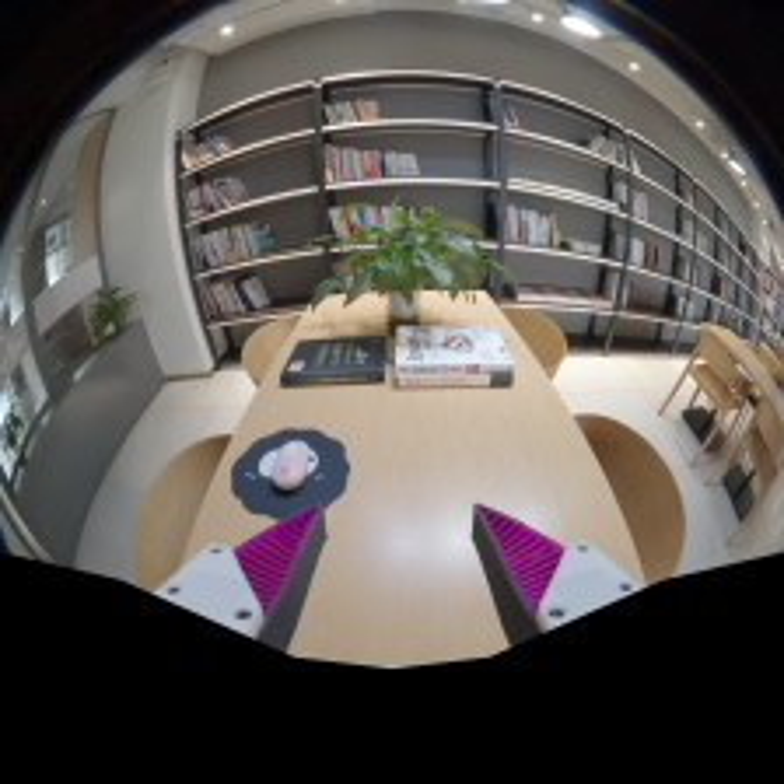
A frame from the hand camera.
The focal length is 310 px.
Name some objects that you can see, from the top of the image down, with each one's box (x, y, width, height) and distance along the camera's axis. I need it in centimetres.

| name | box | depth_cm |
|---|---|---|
| white book | [399, 154, 21, 21] | 158.2 |
| green potted plant | [312, 203, 202, 123] | 73.0 |
| white book | [242, 276, 28, 32] | 207.2 |
| wooden table | [186, 294, 458, 371] | 34.0 |
| wooden chair | [500, 308, 67, 70] | 97.7 |
| wooden chair | [242, 318, 56, 67] | 101.7 |
| white book | [396, 326, 118, 48] | 70.9 |
| black book | [280, 336, 105, 49] | 72.4 |
| white book | [396, 371, 118, 17] | 65.4 |
| dark round mouse pad | [231, 430, 119, 92] | 49.8 |
| wooden chair | [133, 438, 98, 154] | 47.7 |
| pink computer mouse | [270, 441, 38, 49] | 46.8 |

